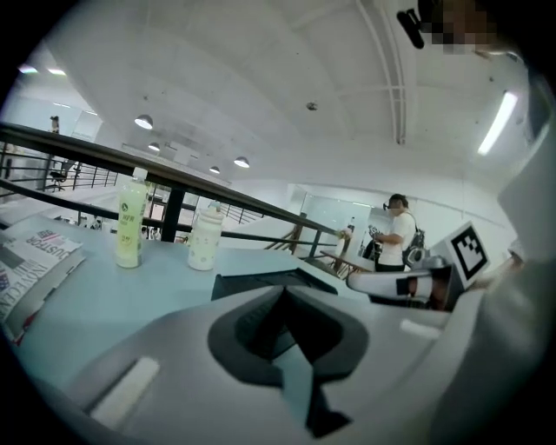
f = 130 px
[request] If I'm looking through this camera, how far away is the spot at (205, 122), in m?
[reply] about 3.163 meters
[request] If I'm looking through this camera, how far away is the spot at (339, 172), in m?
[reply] about 2.988 meters
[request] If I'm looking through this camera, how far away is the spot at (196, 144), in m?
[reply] about 4.353 meters
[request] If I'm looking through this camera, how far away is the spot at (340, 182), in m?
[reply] about 2.930 meters
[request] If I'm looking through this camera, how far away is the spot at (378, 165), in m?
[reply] about 2.422 meters
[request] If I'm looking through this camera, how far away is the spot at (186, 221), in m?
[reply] about 5.506 meters
